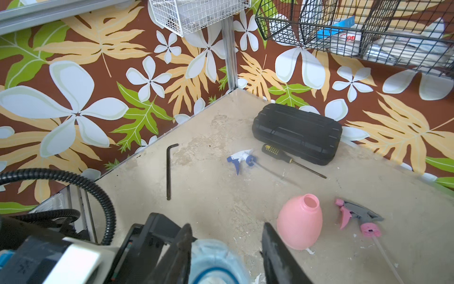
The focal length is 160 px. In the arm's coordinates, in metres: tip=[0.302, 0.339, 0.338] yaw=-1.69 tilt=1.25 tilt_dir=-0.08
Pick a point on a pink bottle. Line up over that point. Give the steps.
Pink bottle: pixel (299, 221)
Where the gripper would land: below the picture
Gap right in the picture ~ 0.106 m
Gap up in the picture ~ 0.076 m
Picture right, in the arm's axes = (cos(yaw), sin(yaw)) = (cos(-1.69), sin(-1.69)) = (-0.119, -0.993)
Picture up, in the arm's axes = (-sin(yaw), cos(yaw)) = (0.993, -0.119)
Move = gap right * picture right + gap up * picture up = 0.106 * (-0.119, -0.993) + 0.076 * (0.993, -0.119) = (0.063, -0.114) m
Goal = tip + move = (0.302, 0.339) + (0.063, -0.114) = (0.365, 0.225) m
Distance to move = sqrt(0.063**2 + (-0.114)**2) = 0.130 m
Lined up to begin with (within 0.02 m)? 0.130 >= 0.02, so no
